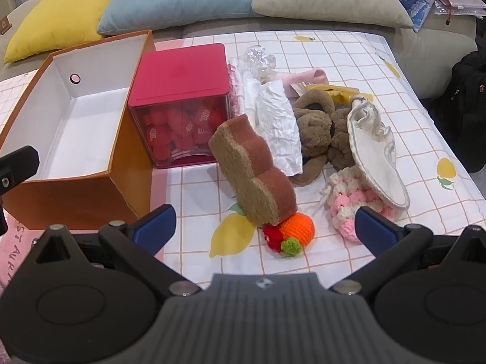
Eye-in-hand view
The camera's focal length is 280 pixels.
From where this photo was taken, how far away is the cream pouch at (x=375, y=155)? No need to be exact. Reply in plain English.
0.31 meters.
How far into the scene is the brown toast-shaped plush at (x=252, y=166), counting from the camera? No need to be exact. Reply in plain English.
It's about 0.27 meters away.
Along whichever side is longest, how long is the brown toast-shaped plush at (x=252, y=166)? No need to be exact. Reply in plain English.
Probably 0.12 meters.
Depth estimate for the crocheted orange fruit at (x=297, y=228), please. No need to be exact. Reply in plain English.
About 0.28 meters.
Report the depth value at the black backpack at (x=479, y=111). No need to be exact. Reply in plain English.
Maybe 0.73 meters.
